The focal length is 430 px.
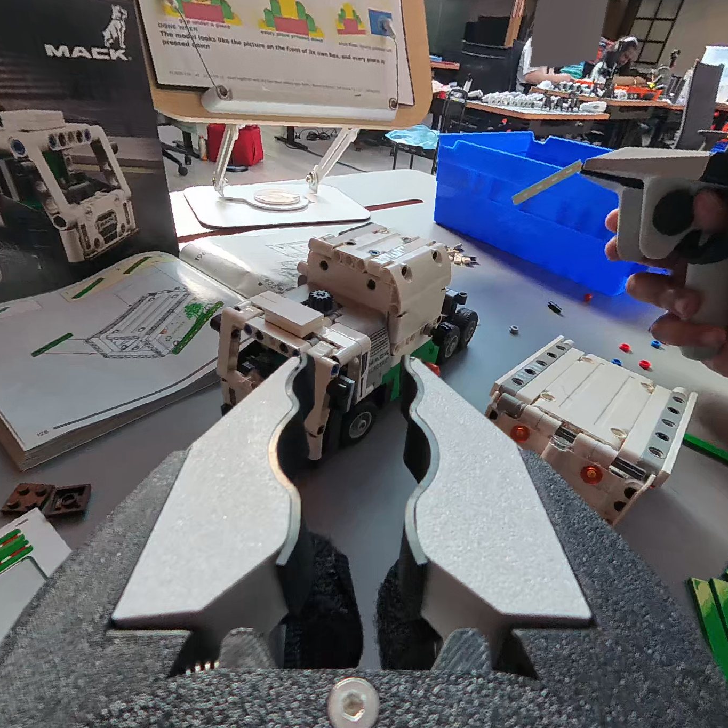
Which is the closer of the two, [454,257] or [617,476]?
[617,476]

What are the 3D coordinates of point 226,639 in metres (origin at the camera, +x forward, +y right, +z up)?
(0.057, -0.020, -0.040)

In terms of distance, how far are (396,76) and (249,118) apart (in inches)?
7.40

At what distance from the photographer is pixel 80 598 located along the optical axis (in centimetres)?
6.1

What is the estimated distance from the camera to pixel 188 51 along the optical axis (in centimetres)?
42.7

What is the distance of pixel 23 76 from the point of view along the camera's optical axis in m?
0.307

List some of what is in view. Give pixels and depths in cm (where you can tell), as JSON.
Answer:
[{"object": "thin light strip", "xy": [546, 182], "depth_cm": 29.5}, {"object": "white lego truck", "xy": [347, 318], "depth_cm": 22.4}, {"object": "blue bin", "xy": [512, 213]}, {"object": "open booklet", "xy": [87, 340], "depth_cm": 30.3}]

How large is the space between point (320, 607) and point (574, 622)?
0.430ft

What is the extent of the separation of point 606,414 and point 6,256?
0.419m

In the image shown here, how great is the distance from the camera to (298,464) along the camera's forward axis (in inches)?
8.90

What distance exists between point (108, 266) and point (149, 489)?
0.377 m

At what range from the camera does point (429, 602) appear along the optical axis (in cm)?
6.9

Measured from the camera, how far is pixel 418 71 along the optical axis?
550 mm

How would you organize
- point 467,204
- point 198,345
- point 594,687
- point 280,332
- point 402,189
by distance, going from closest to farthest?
1. point 594,687
2. point 280,332
3. point 198,345
4. point 467,204
5. point 402,189

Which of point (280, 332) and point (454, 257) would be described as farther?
point (454, 257)

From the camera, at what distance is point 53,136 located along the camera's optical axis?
1.081 feet

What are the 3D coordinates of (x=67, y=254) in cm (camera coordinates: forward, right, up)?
(36.4, -24.5, 8.7)

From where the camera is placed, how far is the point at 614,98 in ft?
12.035
